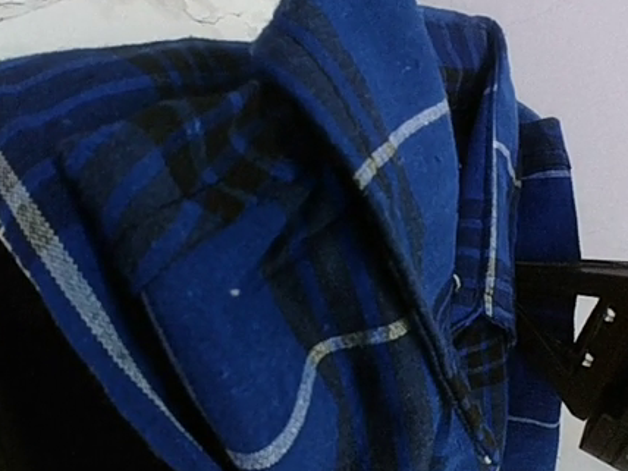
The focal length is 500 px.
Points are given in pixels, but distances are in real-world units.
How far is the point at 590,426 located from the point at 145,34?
304 mm

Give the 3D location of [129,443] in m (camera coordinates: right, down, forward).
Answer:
(-0.073, 0.083, 0.176)

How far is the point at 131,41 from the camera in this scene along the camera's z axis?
25.8cm

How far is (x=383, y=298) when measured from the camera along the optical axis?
0.368ft

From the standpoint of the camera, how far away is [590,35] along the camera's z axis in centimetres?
38.9

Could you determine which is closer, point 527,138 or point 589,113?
point 527,138

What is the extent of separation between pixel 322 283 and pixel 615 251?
425 millimetres

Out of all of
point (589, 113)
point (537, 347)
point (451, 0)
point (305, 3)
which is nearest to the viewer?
point (305, 3)

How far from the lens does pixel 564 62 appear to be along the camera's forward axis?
41.1 centimetres

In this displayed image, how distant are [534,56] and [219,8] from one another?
29.7 cm

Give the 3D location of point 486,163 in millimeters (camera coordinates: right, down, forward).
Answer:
(59, -25, 162)

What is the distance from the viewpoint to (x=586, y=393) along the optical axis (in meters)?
0.172

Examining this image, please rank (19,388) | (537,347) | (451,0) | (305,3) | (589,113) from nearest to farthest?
(305,3) → (19,388) → (537,347) → (589,113) → (451,0)

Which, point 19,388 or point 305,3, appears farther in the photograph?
point 19,388

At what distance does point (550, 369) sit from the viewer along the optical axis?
18.6cm

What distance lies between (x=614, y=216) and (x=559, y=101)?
0.120 metres

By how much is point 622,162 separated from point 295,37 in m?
0.420

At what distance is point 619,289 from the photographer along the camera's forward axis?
16.9 centimetres

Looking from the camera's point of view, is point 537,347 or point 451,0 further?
point 451,0

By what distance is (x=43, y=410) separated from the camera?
0.520ft

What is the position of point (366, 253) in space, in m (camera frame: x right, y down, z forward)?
(0.012, 0.004, 0.111)

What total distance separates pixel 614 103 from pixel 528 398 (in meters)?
0.325

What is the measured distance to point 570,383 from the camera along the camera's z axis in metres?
0.178
